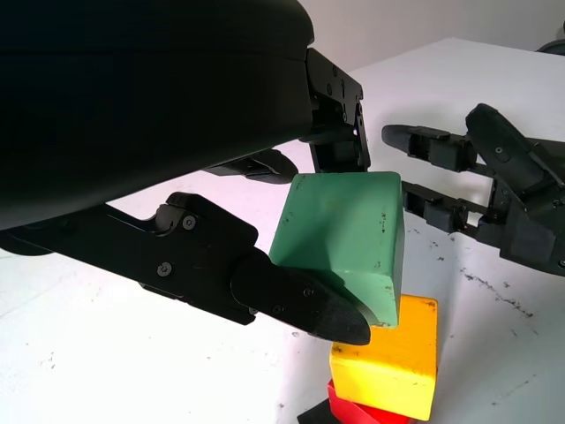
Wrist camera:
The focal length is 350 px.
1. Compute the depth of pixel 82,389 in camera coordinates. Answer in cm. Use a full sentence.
The depth of pixel 82,389 is 26.4 centimeters.
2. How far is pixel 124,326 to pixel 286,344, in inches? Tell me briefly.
Straight-line distance, pixel 124,326 to pixel 286,344: 5.6 inches.
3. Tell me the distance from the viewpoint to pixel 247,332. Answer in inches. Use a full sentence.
The depth of pixel 247,332 is 10.8 inches.
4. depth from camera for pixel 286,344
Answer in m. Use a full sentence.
From the viewpoint of this photo, pixel 286,344 is 0.264 meters away.
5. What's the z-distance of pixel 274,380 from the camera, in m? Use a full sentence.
Pixel 274,380 is at a depth of 0.248 meters.
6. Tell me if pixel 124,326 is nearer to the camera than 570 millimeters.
yes
